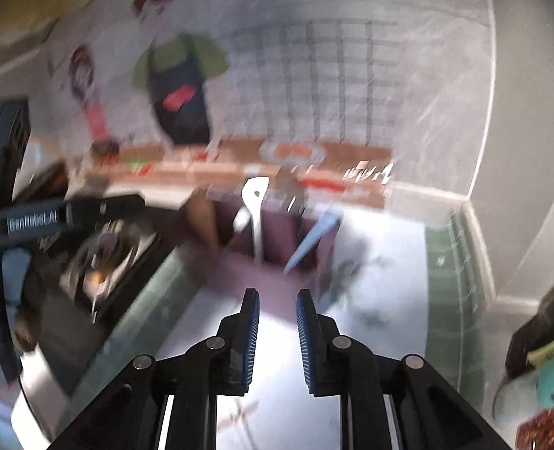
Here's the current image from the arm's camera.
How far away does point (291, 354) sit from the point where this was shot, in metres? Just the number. 0.238
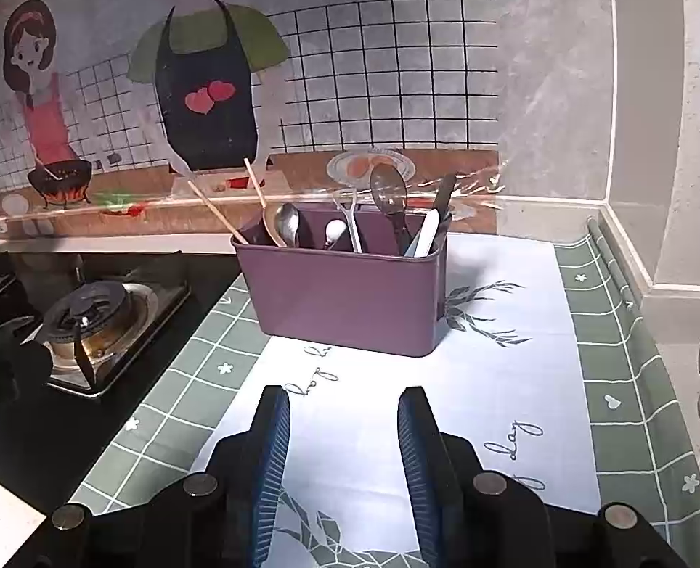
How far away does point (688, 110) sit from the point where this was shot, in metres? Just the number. 0.263
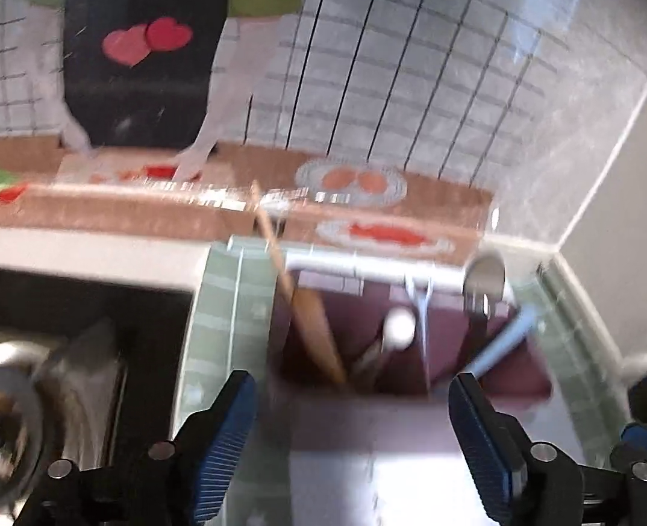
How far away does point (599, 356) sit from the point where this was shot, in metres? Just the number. 0.339
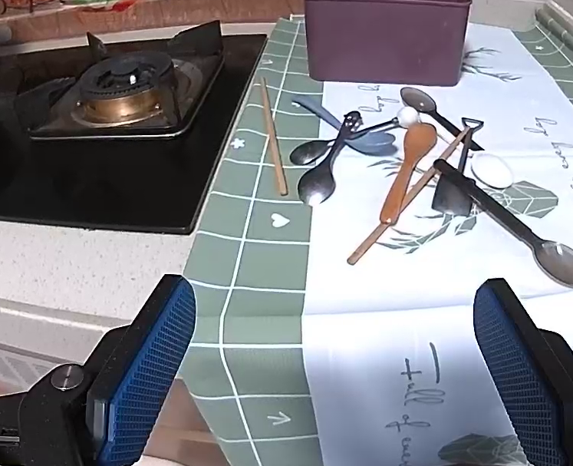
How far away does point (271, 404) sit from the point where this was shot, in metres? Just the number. 0.304
